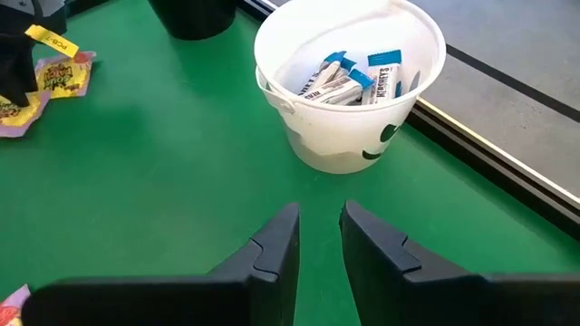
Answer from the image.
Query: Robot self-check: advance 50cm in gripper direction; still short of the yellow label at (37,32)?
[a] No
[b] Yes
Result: [a] No
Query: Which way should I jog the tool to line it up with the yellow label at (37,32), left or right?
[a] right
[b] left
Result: [b] left
